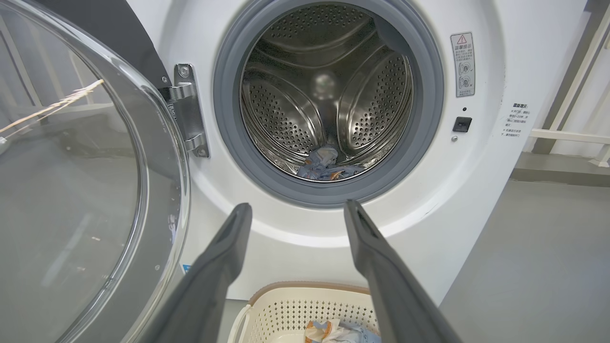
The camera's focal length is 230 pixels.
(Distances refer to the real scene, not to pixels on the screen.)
The distance separating pixel (505, 297) and pixel (484, 136) is roughly 534 mm.
From the viewpoint of this photo, pixel (484, 136) is 325 mm away.
The estimated depth of pixel (274, 244) from the camera is 441 mm.
Pixel (206, 59) sits 313 mm from the camera.
Between pixel (505, 297) and pixel (434, 245), the one that lies farther from the camera is pixel (505, 297).
The depth of pixel (530, 296) is 579 mm.
